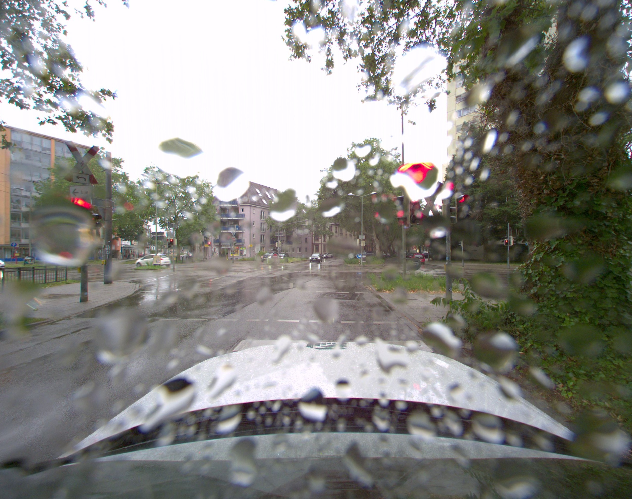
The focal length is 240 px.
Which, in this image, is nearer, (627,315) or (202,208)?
(627,315)

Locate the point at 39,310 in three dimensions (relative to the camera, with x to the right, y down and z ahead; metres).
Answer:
(-7.46, 1.63, 6.80)

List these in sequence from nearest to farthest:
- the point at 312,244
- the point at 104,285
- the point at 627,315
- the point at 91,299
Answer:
the point at 627,315
the point at 91,299
the point at 104,285
the point at 312,244

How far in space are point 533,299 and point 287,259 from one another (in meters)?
33.1

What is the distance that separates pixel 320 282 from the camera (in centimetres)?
1163

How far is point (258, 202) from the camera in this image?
186 feet

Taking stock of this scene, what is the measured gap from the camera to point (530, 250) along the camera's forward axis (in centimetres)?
3758

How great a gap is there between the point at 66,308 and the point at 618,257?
118 feet

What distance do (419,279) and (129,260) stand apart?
171ft

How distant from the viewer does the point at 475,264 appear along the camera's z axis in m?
6.51

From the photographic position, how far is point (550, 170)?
2895 mm

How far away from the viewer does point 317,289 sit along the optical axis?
31.3 ft

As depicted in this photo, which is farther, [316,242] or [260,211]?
[316,242]

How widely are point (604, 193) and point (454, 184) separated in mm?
30775

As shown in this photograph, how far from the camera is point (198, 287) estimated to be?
10.5 metres

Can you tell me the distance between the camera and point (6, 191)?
42922mm

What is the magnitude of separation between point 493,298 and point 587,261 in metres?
27.3

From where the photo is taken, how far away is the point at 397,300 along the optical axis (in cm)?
722

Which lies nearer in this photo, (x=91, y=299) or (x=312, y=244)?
(x=91, y=299)

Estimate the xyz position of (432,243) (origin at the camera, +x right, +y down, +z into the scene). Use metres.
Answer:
(19.52, -0.96, 40.42)

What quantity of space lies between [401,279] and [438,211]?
5.06 m

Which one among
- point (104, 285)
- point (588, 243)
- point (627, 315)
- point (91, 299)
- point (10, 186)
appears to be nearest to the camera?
point (627, 315)

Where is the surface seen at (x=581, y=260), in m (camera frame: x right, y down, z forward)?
(24.43, 1.02, 21.73)
